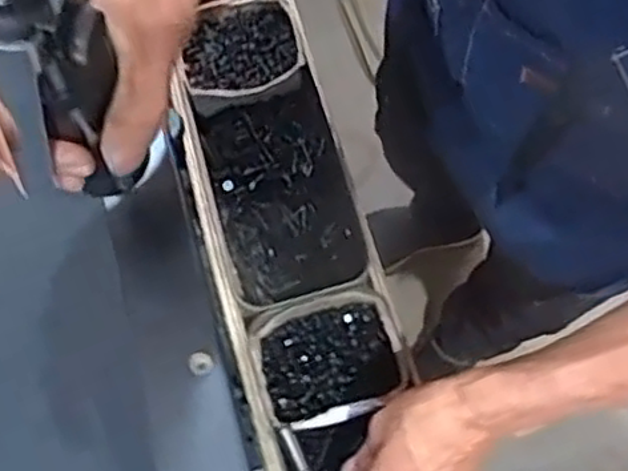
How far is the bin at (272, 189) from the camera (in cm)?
81.1
